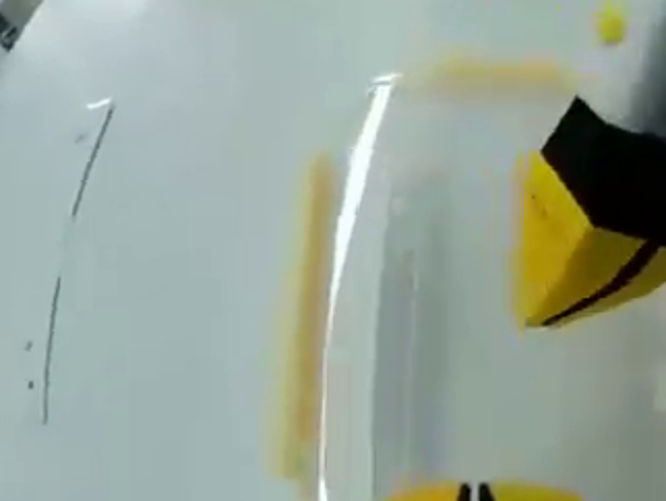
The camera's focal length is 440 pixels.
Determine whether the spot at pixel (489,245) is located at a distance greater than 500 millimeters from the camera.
No.
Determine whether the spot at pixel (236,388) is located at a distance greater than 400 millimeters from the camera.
No.
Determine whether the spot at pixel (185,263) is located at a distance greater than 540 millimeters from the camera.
No.
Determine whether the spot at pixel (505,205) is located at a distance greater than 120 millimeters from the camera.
Yes.
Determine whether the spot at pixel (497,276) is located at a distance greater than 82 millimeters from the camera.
Yes.
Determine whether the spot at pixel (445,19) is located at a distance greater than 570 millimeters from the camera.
No.
